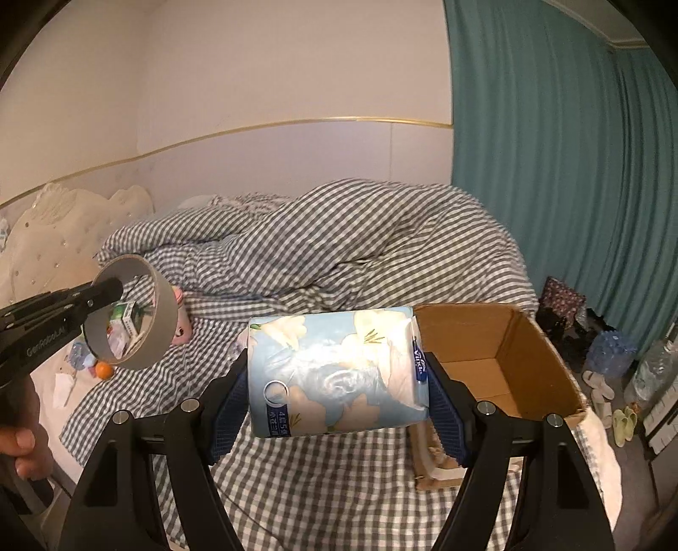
Of the cardboard box near column 500, row 351 and the surface at column 460, row 126, the one in front from the camera's view is the cardboard box near column 500, row 351.
Between the tissue pack near column 334, row 373 and the surface at column 352, row 498, the one that comes first in depth is the tissue pack near column 334, row 373.
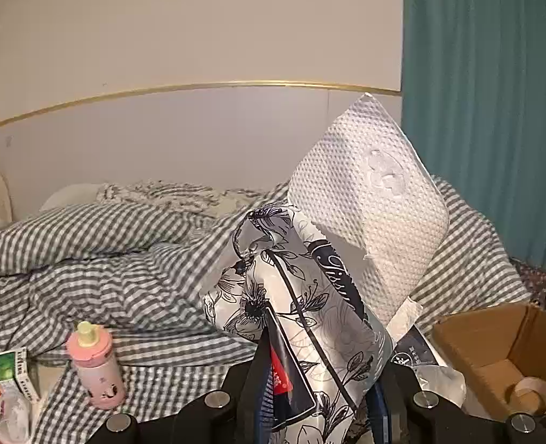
Of the tissue pack near column 300, row 326 and the surface at column 303, row 64, the one in front from the camera's view is the tissue pack near column 300, row 326.
Between the surface at column 166, row 136 and the surface at column 545, row 313, the one that comes first in depth is the surface at column 545, row 313.
